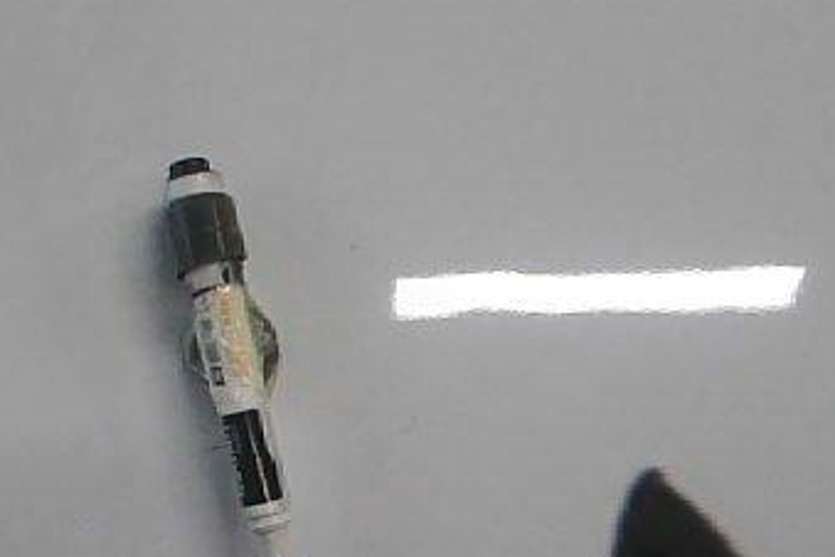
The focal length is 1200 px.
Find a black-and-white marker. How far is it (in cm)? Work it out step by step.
Position in the image: (235, 380)
Edges: (174, 164), (287, 529)
Size in the image = √((287 − 174)² + (529 − 164)²) = 382 px
True size ≈ 11.8 cm
Distance = focal length × true size / size in the image = 1200 × 11.8 / 382 = 37.1 cm
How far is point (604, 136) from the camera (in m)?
0.394
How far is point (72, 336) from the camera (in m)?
0.402
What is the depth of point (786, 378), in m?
0.387
